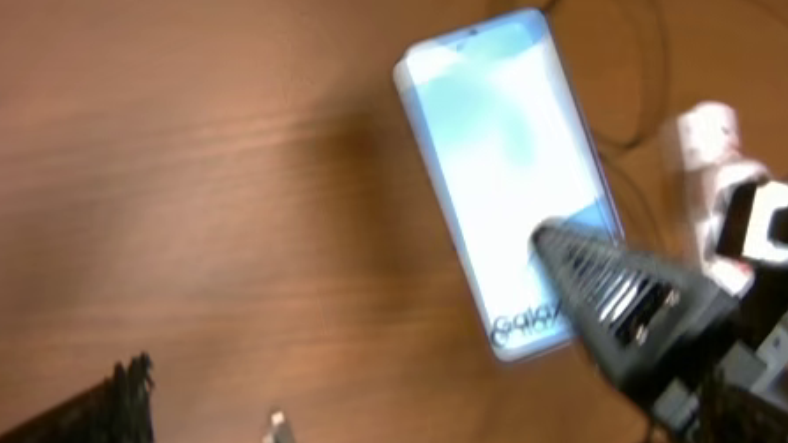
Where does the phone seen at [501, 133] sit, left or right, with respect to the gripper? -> Right.
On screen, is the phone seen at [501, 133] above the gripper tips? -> Yes.
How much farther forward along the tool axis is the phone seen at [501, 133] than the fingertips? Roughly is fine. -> 7 in.
